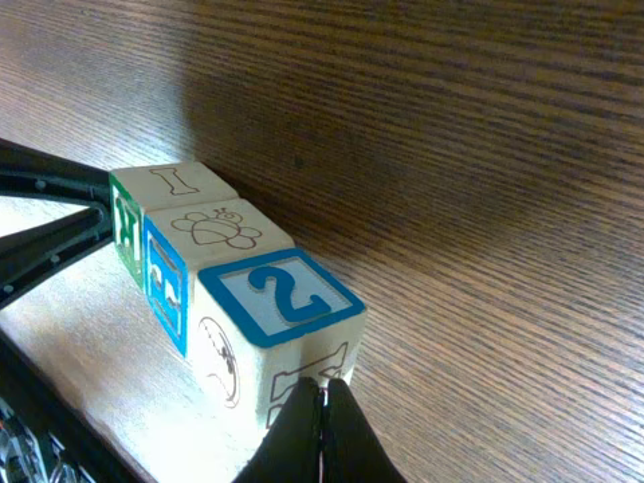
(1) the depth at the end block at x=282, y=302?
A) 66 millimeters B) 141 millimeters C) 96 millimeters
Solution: C
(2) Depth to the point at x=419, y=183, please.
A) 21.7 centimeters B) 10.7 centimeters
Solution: B
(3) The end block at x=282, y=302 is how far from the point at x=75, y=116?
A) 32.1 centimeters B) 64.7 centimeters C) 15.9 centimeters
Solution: C
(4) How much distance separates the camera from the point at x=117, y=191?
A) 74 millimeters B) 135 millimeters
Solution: B
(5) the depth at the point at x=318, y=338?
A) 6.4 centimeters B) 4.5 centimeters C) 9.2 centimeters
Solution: C
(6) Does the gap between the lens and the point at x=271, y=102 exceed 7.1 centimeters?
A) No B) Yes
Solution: B
